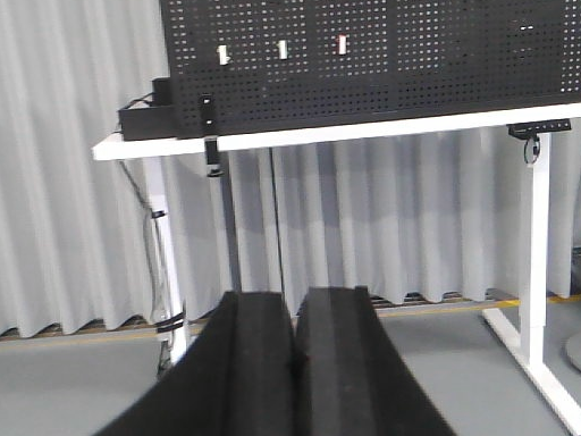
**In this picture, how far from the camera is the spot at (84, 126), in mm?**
Approximately 1912 mm.

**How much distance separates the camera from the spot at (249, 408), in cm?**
That's 8.6 cm.

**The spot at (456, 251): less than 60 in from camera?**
no

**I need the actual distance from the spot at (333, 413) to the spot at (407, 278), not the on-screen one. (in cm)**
About 213.6 cm apart.

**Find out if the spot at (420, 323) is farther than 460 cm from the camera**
no

